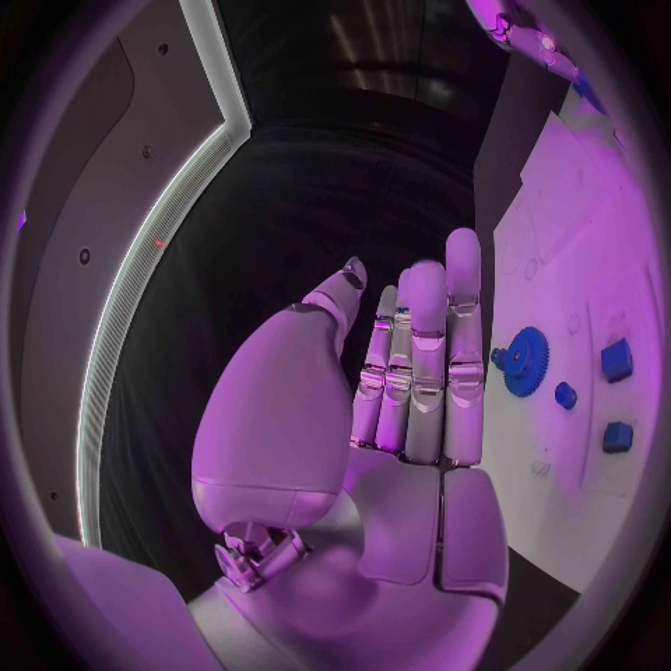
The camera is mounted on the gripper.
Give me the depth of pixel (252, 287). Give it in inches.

The camera is 28.5 inches from pixel (252, 287).

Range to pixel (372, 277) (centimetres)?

Its depth is about 65.7 centimetres.

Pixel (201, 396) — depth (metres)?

Approximately 0.639 metres.

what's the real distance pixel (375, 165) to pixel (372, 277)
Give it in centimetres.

Estimated: 55.9 centimetres.

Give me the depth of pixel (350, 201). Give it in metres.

Depth: 0.766 metres.

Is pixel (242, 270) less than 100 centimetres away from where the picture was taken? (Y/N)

Y

